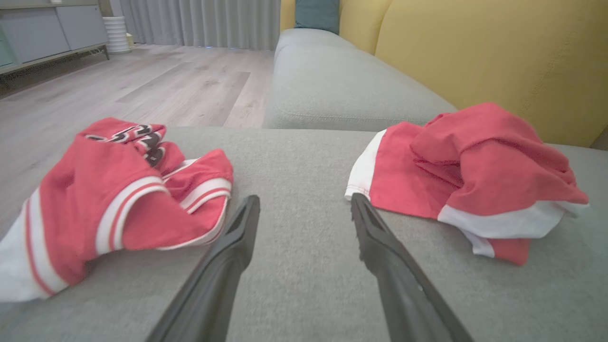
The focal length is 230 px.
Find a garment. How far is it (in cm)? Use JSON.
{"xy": [465, 171], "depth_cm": 18.1}
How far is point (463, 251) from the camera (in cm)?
20.0
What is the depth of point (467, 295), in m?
0.170
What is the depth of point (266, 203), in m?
0.235
